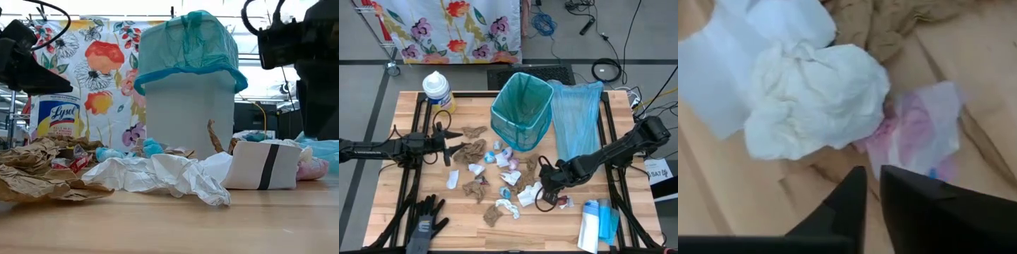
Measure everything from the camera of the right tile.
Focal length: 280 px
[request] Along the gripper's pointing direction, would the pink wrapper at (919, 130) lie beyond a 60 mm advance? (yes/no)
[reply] No
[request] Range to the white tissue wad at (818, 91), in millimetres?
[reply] Approx. 122 mm
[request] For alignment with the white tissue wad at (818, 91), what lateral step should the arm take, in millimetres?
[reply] Left 22 mm
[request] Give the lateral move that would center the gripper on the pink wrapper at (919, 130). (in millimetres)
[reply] Right 26 mm
